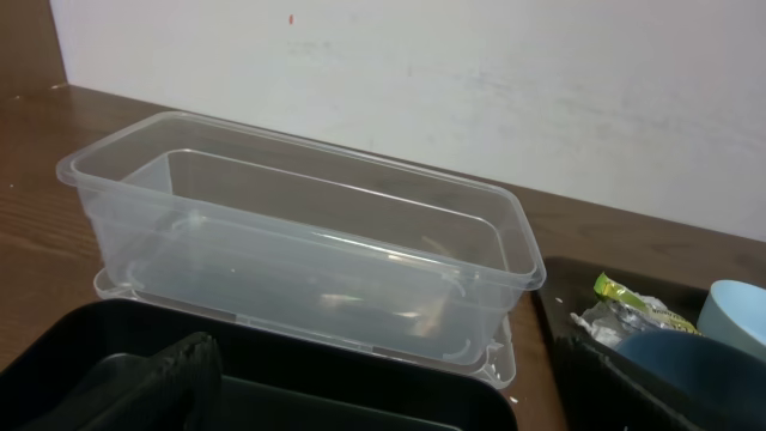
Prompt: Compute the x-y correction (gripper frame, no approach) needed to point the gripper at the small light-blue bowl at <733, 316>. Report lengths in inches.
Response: 12.7 to the right / 6.6 down

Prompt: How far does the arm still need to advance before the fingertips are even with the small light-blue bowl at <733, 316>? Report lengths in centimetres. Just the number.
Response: 21.0

